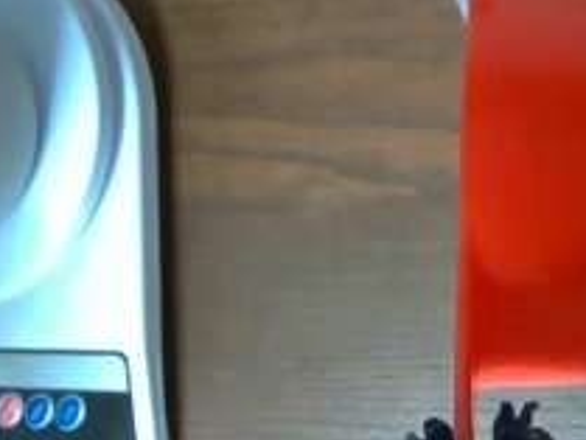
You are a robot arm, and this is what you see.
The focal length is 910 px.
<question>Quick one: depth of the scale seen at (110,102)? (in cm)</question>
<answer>Around 34.2 centimeters.</answer>
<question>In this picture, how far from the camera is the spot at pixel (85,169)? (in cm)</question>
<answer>Estimated at 34.0 centimeters.</answer>
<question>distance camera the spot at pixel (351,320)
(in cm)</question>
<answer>About 33.4 centimeters.</answer>
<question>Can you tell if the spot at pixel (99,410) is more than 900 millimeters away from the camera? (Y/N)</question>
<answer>N</answer>
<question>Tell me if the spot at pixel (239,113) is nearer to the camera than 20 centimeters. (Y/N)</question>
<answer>N</answer>
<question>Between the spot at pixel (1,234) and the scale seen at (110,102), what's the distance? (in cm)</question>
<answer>Straight line: 6.1 centimeters.</answer>
